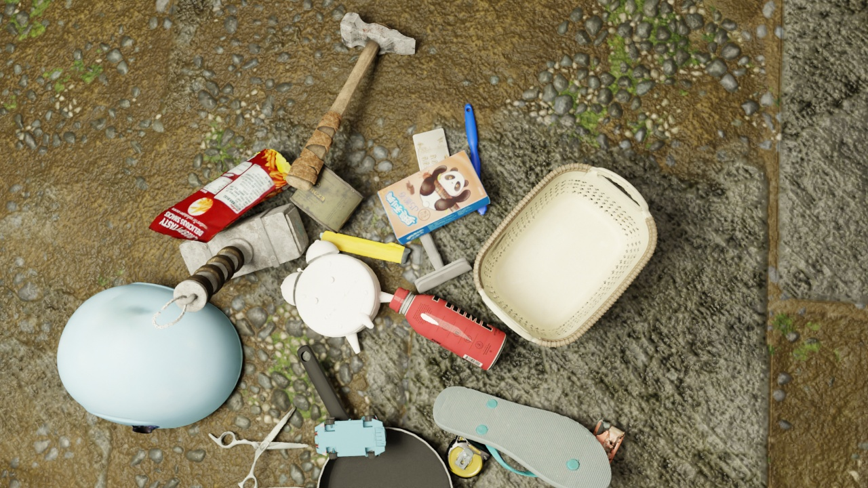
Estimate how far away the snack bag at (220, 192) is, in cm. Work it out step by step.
Edge pixels: (163, 234), (285, 158)
True size parallel to the image plane: about 21.7 cm
Size in pixels = sqrt((285 - 163)^2 + (234 - 158)^2) = 144 px
Focal length: about 620 px
Distance = focal length * true size / size in pixels = 620 * 21.7 / 144 = 93.4 cm
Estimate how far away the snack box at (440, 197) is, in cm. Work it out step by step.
Edge pixels: (388, 219), (478, 176)
True size parallel to the image plane: about 15.3 cm
Size in pixels = sqrt((478 - 388)^2 + (219 - 176)^2) = 100 px
Distance = focal length * true size / size in pixels = 620 * 15.3 / 100 = 94.9 cm
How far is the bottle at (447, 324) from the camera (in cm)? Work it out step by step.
Edge pixels: (392, 297), (500, 354)
True size parallel to the image plane: about 18.1 cm
Size in pixels = sqrt((500 - 392)^2 + (354 - 297)^2) = 122 px
Distance = focal length * true size / size in pixels = 620 * 18.1 / 122 = 92.0 cm
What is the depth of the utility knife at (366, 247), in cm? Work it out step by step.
Edge pixels: (320, 237), (408, 256)
True size parallel to the image plane: about 14.3 cm
Size in pixels = sqrt((408 - 320)^2 + (256 - 237)^2) = 90 px
Distance = focal length * true size / size in pixels = 620 * 14.3 / 90 = 98.5 cm
